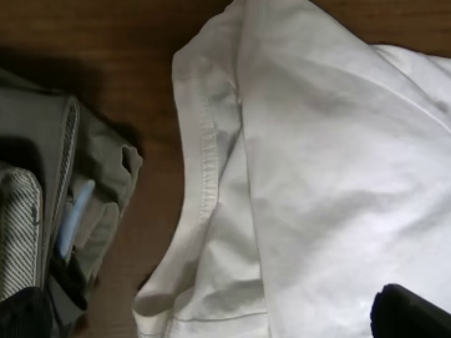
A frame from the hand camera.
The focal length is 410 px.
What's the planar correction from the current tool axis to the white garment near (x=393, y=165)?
The sideways and vertical offset from the gripper's axis to the white garment near (x=393, y=165) is 112 millimeters to the right and 39 millimeters down.
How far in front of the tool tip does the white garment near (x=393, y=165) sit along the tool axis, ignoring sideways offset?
The remaining forward travel before the fingers are even with the white garment near (x=393, y=165) is 155 millimeters.
